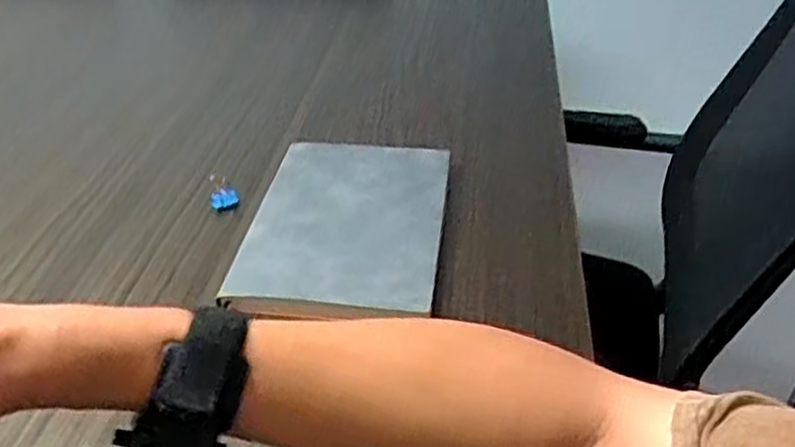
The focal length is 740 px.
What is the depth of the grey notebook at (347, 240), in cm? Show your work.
Opposite edges: (218, 291), (434, 289)
Actual span ~ 16.9 cm
Span in pixels = sqrt((434 - 218)**2 + (291 - 289)**2) = 216 px
Distance from the camera = focal length * actual span / span in pixels = 740 * 16.9 / 216 = 57.9 cm
